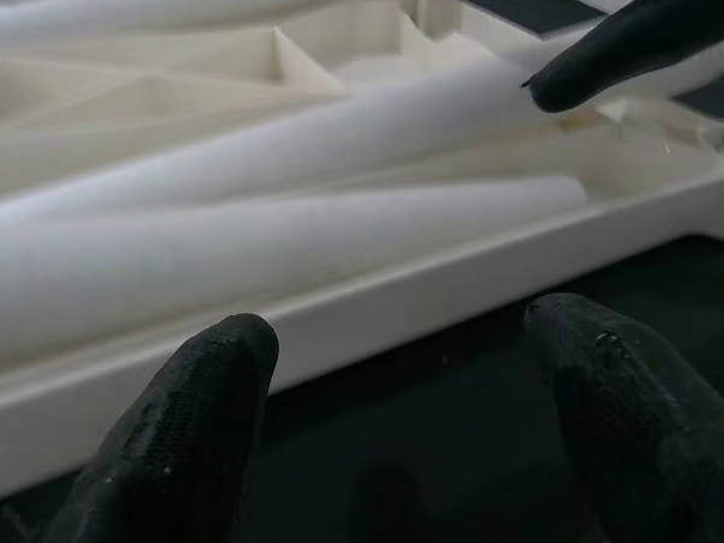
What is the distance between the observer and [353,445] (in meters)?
0.146

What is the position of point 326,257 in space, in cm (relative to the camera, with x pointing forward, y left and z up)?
(14.9, 1.1, 0.4)

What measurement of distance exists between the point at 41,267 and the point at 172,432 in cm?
8.6

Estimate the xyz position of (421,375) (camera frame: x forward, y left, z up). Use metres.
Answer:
(0.162, -0.020, -0.035)

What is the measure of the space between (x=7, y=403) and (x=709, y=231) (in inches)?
10.29

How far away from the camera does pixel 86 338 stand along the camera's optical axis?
0.130 m

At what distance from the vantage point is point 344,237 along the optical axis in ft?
0.495

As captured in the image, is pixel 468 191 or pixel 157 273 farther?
pixel 468 191

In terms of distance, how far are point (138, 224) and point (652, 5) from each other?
15.3 cm

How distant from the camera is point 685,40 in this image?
0.431ft

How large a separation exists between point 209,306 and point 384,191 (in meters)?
0.068

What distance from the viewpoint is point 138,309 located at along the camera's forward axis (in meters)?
0.133

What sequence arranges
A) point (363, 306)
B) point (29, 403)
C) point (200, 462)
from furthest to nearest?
point (363, 306) → point (29, 403) → point (200, 462)

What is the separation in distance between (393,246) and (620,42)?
8.8 cm

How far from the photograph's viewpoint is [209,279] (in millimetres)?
138

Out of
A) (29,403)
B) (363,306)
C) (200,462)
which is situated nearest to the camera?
(200,462)

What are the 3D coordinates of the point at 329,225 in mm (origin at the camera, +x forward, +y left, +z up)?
(150, 10, 14)

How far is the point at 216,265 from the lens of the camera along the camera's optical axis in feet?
0.452

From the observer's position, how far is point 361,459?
0.470 ft

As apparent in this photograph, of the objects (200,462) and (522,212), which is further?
(522,212)

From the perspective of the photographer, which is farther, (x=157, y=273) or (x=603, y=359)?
(x=157, y=273)

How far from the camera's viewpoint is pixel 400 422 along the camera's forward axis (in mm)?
151

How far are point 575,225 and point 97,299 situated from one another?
0.153m
